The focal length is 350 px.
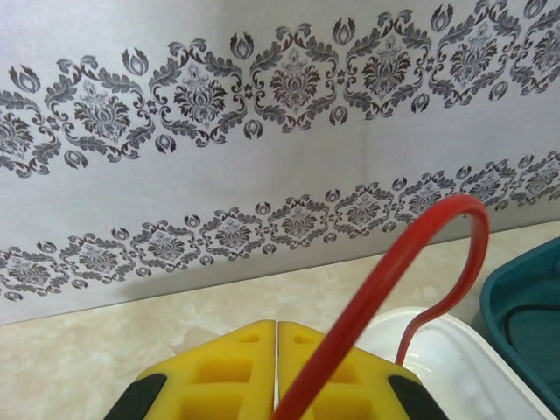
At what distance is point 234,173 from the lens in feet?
0.848

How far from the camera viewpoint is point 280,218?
0.303m

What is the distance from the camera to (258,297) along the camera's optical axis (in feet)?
1.126

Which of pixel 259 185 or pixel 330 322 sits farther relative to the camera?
pixel 330 322

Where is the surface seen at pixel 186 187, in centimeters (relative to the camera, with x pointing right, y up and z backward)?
(-6.6, 1.9, -26.0)

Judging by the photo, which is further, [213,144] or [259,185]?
[259,185]

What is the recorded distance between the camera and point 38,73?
18.5 centimetres

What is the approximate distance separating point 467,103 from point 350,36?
11.1 cm

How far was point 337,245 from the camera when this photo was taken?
1.130 feet

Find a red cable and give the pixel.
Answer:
(385,280)

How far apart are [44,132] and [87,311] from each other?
0.683 ft

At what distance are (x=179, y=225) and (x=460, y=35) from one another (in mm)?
241

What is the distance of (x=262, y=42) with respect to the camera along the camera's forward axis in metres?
0.194

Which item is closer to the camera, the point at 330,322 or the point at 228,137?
the point at 228,137

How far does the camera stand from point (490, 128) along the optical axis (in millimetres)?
270

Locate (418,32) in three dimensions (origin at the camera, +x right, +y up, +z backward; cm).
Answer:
(8.7, 10.9, -20.5)

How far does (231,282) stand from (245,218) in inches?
3.72

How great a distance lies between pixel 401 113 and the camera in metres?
0.246
